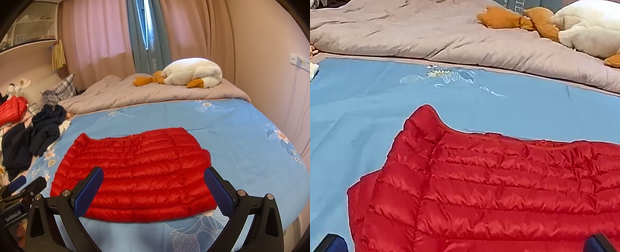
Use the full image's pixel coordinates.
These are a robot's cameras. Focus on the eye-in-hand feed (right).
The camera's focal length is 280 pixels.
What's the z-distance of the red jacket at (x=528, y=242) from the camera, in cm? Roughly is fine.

Somewhere near 22 cm.

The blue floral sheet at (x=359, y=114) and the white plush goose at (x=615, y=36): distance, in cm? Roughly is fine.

~81 cm

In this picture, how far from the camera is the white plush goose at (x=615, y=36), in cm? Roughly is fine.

The depth is 81 cm.

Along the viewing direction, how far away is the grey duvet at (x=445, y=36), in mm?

It's about 822 mm away.

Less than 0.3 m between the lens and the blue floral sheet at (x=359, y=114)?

No.

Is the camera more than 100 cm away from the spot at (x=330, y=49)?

No.

